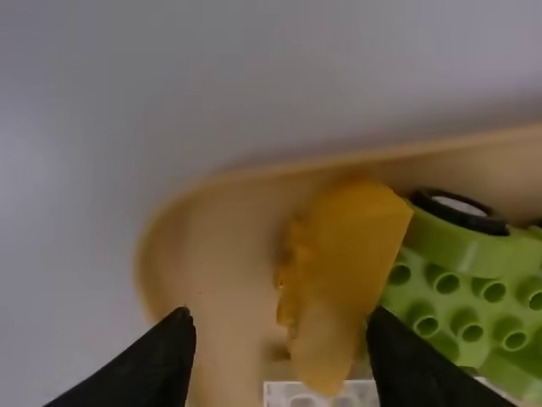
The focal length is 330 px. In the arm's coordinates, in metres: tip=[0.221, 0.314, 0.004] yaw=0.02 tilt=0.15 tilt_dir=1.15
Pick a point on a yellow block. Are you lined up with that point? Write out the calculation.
Yellow block: pixel (343, 270)
Where the gripper would land: (276, 296)
Error right in the picture ≈ 0.017 m
Error up in the picture ≈ 0.017 m
Picture right, in the arm's axes = (cos(yaw), sin(yaw)) = (cos(0.02), sin(0.02)) = (1.000, 0.020)
Picture up, in the arm's axes = (-sin(yaw), cos(yaw)) = (-0.020, 1.000)
Move = error right × picture right + error up × picture up = 0.017 × (1.000, 0.020) + 0.017 × (-0.020, 1.000) = (0.017, 0.017) m
Goal = tip + move = (0.221, 0.314) + (0.017, 0.017) = (0.238, 0.331) m
Distance to move = √(0.017² + 0.017²) = 0.024 m
Lined up (within 0.02 m)? 0.024 ≥ 0.02, so no
